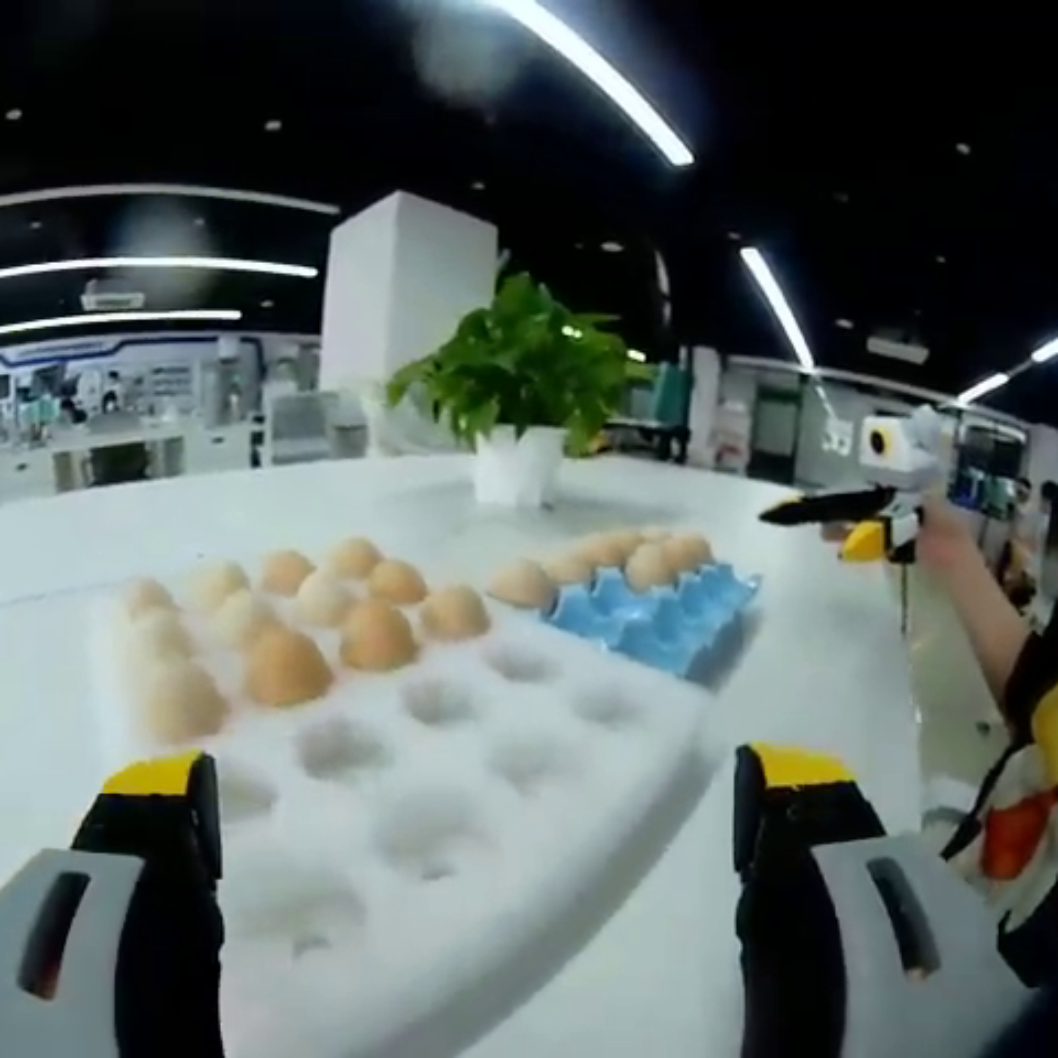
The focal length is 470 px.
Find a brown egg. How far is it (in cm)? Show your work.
Pixel: (375, 644)
Edges: (342, 634), (413, 634)
Size in the image = 413 - 342 = 71 px
Actual size ~ 3.5 cm
Depth = focal length * actual size / size in the image = 470 * 3.5 / 71 = 23.2 cm
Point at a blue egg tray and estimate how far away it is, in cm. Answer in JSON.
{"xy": [679, 629], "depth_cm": 28.3}
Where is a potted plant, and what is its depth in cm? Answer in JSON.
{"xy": [527, 380], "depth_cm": 59.8}
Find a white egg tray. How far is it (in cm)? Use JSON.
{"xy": [444, 821], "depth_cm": 13.2}
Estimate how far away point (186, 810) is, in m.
0.069
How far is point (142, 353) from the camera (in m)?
4.558
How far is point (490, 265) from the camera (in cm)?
351.9
